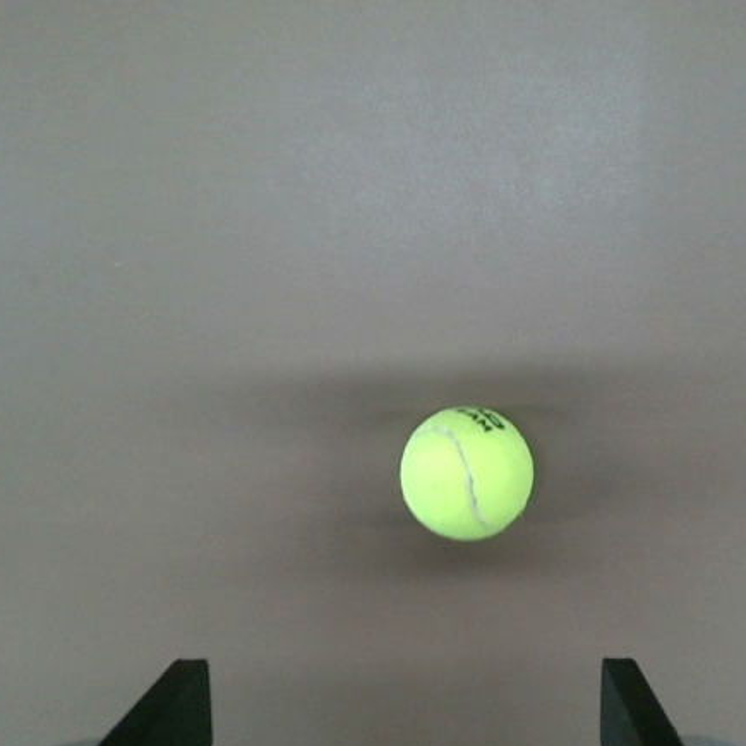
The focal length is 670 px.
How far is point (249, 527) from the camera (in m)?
0.377
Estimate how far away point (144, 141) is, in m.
0.329
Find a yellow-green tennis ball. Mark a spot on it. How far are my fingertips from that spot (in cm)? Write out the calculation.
Where the fingertips would meet: at (407, 670), depth ≈ 16.4 cm
Yellow-green tennis ball: at (465, 472), depth ≈ 30.9 cm
Forward = object depth - fingertip depth = 30.9 - 16.4 = 14.5 cm
Right of the fingertips ≈ 1.8 cm
Down from the fingertips ≈ -3.7 cm
Distance = √(forward² + right² + down²) = √(14.5² + 1.8² + (-3.7)²) = 15.1 cm
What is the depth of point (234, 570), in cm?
38.4
